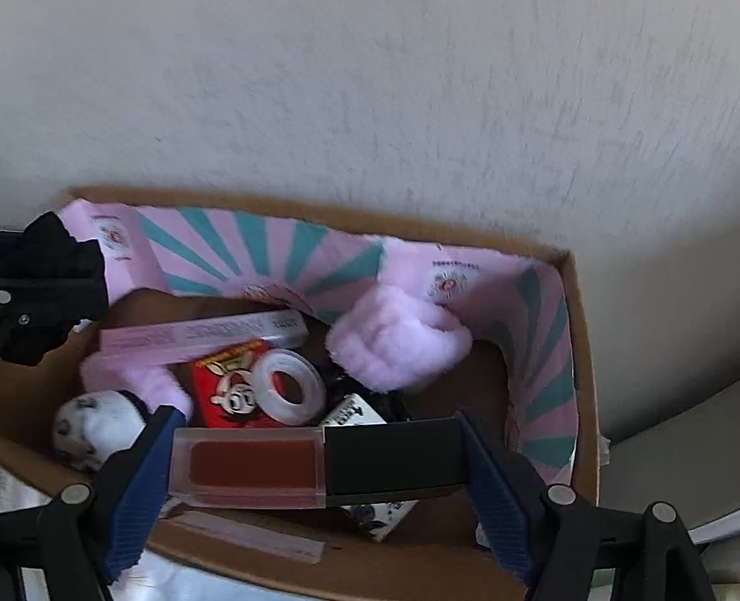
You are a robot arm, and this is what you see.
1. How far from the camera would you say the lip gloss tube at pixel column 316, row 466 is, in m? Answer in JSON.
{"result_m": 0.09}
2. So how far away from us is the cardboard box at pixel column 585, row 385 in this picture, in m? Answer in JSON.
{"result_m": 0.16}
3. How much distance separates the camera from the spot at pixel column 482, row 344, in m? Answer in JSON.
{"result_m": 0.26}
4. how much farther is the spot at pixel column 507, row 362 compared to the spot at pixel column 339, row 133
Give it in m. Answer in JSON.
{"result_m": 0.06}
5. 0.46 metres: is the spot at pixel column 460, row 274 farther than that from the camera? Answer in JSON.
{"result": false}
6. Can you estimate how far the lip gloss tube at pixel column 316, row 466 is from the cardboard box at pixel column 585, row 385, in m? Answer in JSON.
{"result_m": 0.13}
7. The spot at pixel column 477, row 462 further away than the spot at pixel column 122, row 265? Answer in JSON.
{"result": false}
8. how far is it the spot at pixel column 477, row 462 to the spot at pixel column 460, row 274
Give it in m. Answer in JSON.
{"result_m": 0.14}
